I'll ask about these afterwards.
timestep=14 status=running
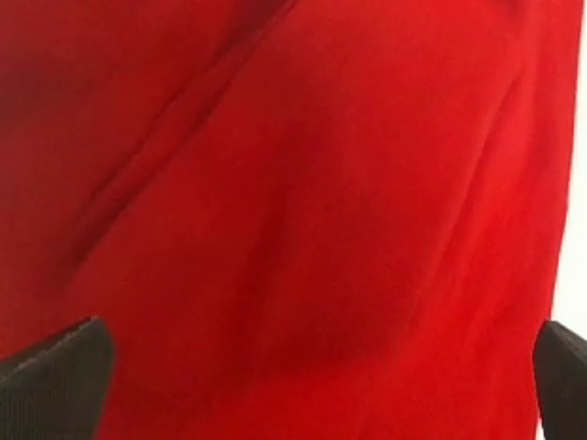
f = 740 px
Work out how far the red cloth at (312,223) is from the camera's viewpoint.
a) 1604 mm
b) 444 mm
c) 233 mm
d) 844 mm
c

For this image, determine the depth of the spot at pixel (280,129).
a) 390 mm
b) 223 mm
b

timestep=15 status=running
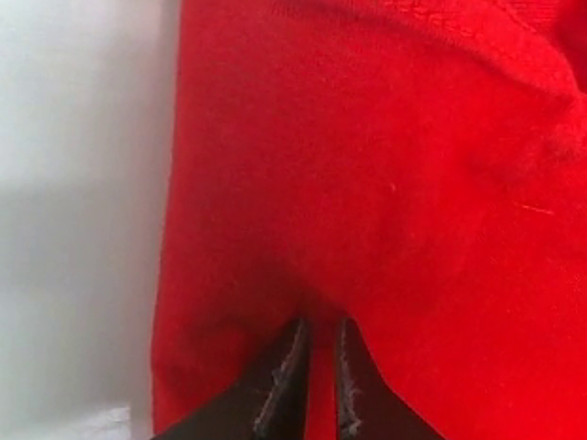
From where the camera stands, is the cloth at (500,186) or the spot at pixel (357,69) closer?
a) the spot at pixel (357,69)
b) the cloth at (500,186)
a

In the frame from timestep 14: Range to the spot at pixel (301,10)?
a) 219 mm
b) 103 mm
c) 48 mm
a

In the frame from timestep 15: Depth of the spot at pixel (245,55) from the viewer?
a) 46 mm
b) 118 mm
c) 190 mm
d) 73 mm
b

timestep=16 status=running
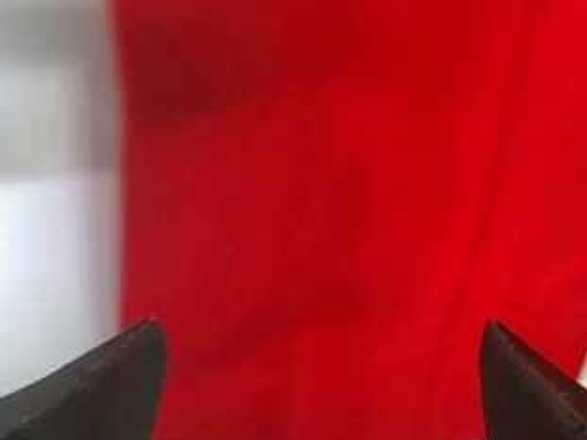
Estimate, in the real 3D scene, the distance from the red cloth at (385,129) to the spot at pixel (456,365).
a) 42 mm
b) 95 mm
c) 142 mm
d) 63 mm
b

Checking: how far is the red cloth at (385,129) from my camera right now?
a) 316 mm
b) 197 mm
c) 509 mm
b

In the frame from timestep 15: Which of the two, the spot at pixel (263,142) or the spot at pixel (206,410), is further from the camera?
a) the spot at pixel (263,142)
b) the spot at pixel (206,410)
a

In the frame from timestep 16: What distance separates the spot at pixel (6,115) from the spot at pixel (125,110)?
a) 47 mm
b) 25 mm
b

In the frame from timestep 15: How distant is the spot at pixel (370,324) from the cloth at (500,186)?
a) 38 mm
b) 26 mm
a

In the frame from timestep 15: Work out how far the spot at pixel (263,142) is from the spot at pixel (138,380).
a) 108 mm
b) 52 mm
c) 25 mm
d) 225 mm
b

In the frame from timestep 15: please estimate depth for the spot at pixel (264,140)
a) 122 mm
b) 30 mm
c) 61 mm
a

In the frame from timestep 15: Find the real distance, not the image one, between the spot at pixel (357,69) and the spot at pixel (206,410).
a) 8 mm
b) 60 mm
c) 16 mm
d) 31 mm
b

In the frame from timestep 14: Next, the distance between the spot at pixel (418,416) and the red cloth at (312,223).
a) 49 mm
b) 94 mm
b

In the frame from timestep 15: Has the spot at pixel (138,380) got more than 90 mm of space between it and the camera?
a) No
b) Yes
b

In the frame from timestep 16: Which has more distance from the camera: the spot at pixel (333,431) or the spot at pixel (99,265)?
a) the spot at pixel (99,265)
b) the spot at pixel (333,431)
b

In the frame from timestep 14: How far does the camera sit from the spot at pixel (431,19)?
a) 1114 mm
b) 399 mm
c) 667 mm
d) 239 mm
d

